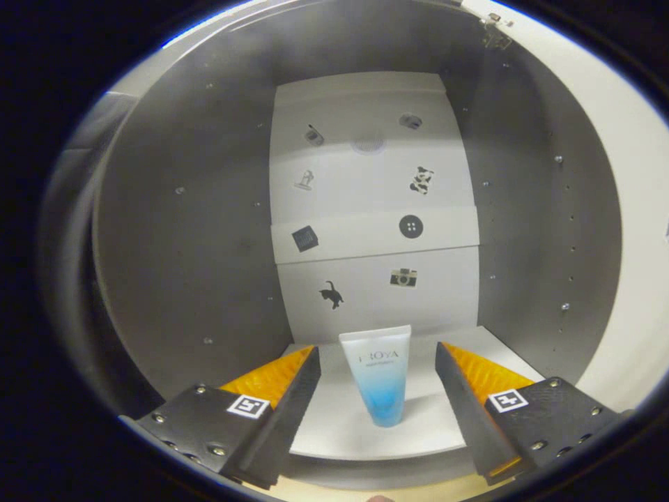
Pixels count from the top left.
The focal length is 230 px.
Query: Camera distance of the spot at (504, 298)?
Result: 0.250 m.
Query: Camera distance of the pale back panel at (373, 209)?
Result: 0.351 m.
Query: Camera distance of the tube at (378, 380)?
Result: 0.145 m.
Query: Camera distance of the spot at (485, 224)?
Result: 0.296 m.
Query: Camera distance of the spot at (399, 323)?
Result: 0.348 m.
Query: Camera distance of the spot at (246, 367)?
Result: 0.229 m.
Query: Tell me the distance between the tube at (378, 380) and the pale back panel at (373, 209).
Result: 0.281 m.
